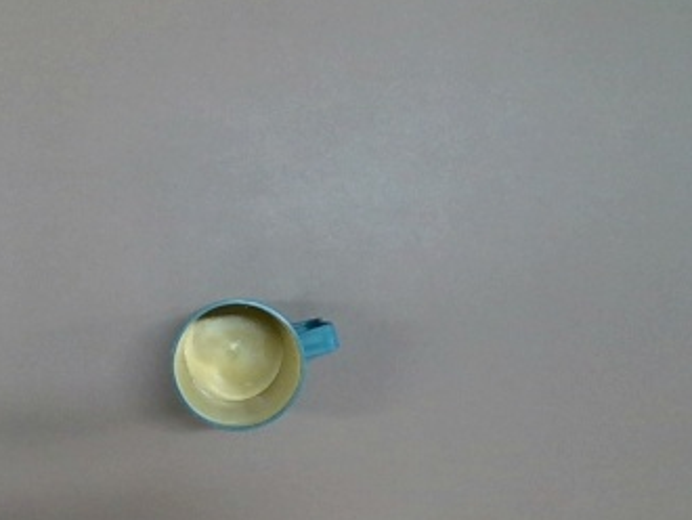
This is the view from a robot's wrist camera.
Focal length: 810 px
How far is point (588, 468) from point (72, 78)? Measure in metres. Leave out the unit.

0.477

camera to point (588, 468) distance pls
Measure in metres. Leave out the unit.

0.627

Compute the depth of point (397, 384) in camera coordinates. Measure in metres. Leave out the unit.

0.606

please estimate depth for point (634, 143)
Measure in metres. Leave out the unit.

0.637

What is the true 3D distance from point (634, 143) to point (563, 420)? Measure in metres. Leave out the unit.

0.209

